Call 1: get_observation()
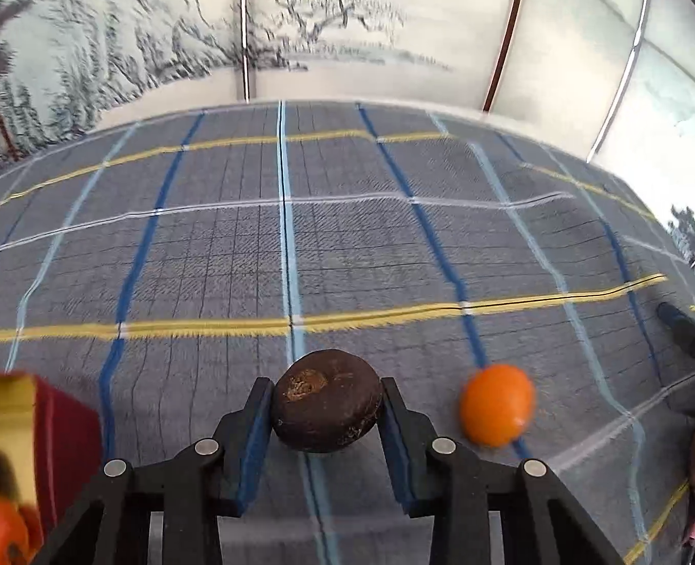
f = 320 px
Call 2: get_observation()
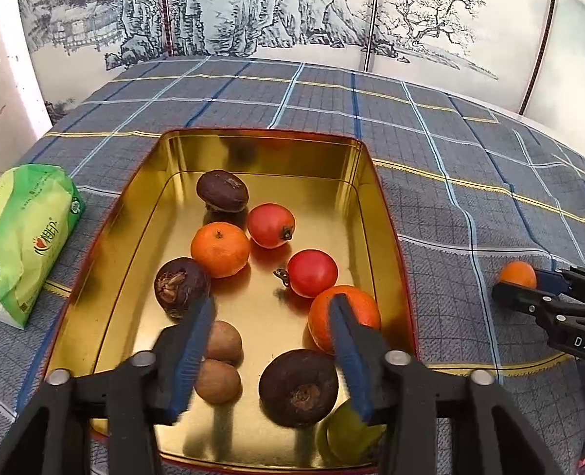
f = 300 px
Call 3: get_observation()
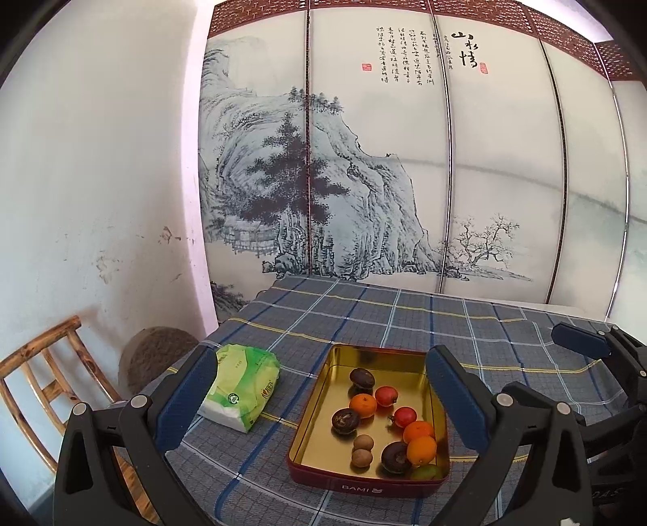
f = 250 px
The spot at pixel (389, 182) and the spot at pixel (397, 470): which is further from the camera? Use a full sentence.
From the camera's viewpoint, the farther of the spot at pixel (389, 182) and the spot at pixel (397, 470) is the spot at pixel (389, 182).
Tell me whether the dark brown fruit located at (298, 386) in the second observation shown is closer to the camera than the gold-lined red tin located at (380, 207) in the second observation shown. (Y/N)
Y
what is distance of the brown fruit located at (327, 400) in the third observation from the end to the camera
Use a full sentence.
Looking through the camera, the brown fruit located at (327, 400) in the third observation from the end is about 93 mm away.
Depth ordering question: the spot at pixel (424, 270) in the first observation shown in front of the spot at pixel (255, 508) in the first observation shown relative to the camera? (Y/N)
N
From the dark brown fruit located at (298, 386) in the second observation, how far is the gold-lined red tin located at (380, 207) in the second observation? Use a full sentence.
The dark brown fruit located at (298, 386) in the second observation and the gold-lined red tin located at (380, 207) in the second observation are 127 mm apart.
